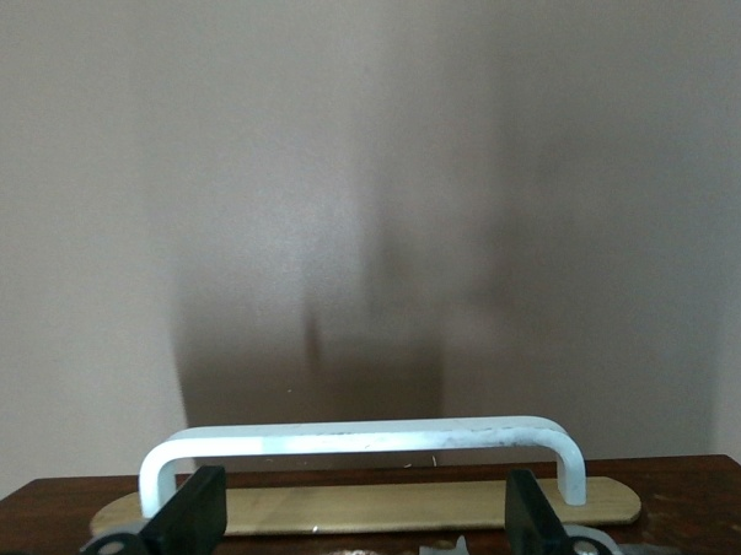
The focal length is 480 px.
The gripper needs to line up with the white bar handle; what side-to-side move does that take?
5.6 cm right
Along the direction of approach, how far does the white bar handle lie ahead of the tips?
Around 1.6 cm
